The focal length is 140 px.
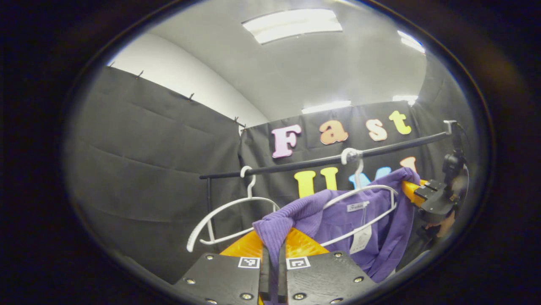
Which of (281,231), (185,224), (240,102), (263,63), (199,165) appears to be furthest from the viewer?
(240,102)

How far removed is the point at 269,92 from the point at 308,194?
2376 millimetres

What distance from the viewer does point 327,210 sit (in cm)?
21.0

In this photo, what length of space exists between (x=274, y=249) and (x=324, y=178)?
92.3cm

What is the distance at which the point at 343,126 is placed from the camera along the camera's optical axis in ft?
3.313

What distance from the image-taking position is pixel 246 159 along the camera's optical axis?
1.281 meters

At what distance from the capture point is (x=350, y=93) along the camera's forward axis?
2191 mm

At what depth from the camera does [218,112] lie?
1.311 meters

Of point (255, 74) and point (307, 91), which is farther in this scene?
point (307, 91)

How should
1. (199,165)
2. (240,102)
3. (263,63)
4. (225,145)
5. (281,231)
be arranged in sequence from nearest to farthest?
(281,231)
(199,165)
(225,145)
(263,63)
(240,102)

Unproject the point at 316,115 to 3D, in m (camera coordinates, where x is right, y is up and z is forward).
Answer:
(0.430, 0.417, 1.174)

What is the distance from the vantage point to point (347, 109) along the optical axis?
3.385 ft

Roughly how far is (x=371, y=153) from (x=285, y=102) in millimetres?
2880

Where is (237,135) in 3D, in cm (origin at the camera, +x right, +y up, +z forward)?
(-37.0, 23.0, 145.4)

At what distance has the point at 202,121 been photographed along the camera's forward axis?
1098 mm

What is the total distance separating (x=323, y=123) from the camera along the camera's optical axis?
1.107 metres

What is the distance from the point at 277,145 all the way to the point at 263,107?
212.0cm

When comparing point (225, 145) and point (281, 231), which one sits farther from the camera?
point (225, 145)

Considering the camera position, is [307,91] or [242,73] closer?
[242,73]

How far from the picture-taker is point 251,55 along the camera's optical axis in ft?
5.184

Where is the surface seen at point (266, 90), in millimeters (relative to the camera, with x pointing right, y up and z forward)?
(-75, 1443, 2433)

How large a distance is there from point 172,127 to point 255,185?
2.864 ft

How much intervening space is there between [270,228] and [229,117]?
153.4 cm
